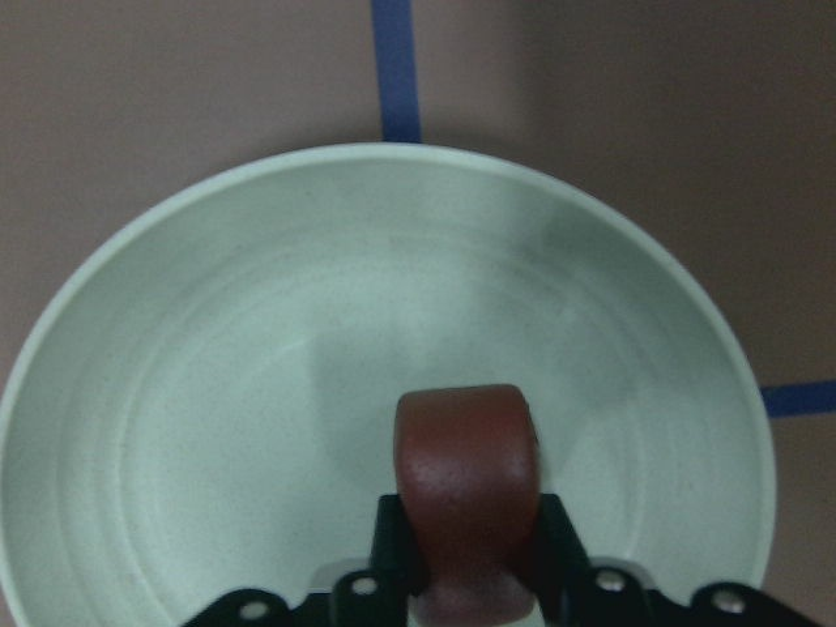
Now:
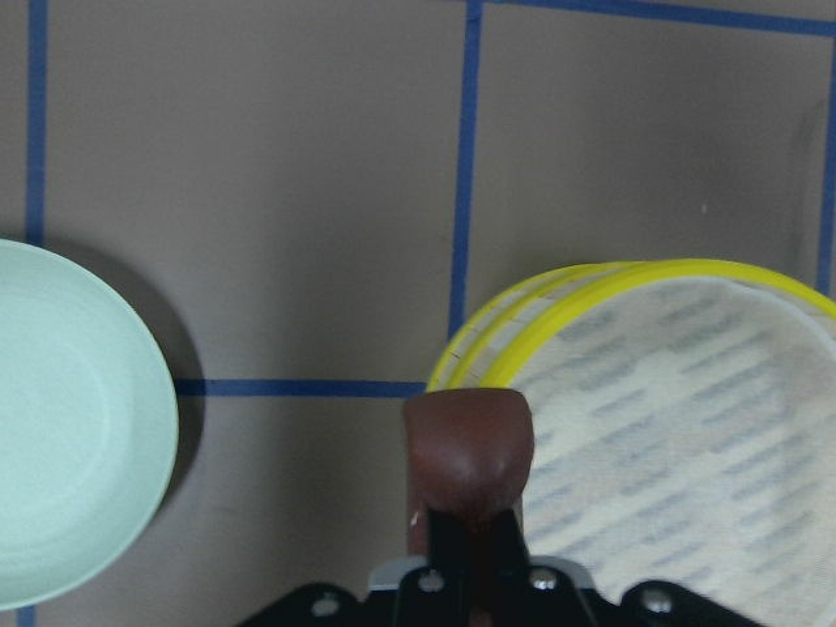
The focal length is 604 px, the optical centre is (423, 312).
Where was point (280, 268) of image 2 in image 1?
out of view
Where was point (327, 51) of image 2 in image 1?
out of view
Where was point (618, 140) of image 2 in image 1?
out of view
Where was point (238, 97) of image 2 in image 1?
out of view
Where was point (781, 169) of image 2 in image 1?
out of view
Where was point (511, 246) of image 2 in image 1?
out of view
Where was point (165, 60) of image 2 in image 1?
out of view
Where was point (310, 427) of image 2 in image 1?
out of view
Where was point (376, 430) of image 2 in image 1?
out of view
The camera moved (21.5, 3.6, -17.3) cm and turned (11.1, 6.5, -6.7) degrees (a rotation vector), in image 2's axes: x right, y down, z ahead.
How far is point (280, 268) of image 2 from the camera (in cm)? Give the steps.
Match in image 1: out of view, so can't triangulate
Depth by eye ≈ 35.4 cm
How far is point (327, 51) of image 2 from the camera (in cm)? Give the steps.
Match in image 1: out of view, so can't triangulate
Depth by eye ≈ 35.1 cm
